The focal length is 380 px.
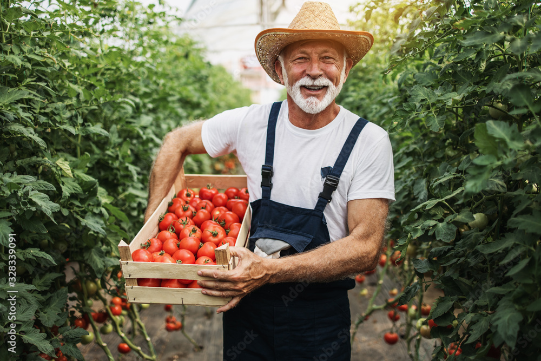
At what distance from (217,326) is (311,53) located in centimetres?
276

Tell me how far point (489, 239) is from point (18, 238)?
213 cm

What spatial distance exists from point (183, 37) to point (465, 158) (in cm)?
582

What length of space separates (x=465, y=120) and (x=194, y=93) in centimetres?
441

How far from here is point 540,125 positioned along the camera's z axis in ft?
3.39

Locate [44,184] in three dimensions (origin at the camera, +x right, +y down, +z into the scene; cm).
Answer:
(-100, 2, 168)

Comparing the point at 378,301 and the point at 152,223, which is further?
the point at 378,301

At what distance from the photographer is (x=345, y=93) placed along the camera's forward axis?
575 centimetres

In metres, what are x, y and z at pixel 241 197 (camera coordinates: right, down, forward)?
(-0.18, 0.10, 2.34)

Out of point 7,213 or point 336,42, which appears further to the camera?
point 336,42

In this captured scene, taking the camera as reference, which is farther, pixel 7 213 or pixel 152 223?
pixel 152 223

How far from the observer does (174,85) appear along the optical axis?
4.67m

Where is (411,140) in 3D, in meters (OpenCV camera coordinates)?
(0.91, -0.26, 2.44)

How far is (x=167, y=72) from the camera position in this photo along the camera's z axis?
4621mm

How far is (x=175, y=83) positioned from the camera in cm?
529

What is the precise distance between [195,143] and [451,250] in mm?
1508

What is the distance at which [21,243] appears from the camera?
1795 mm

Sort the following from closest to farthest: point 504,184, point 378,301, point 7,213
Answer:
point 504,184 → point 7,213 → point 378,301

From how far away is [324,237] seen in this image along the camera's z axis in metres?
1.89

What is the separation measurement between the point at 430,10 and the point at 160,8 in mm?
2863

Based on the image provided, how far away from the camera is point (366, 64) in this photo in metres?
4.74

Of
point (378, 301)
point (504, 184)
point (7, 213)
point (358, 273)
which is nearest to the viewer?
point (504, 184)

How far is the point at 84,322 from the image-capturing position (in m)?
2.40
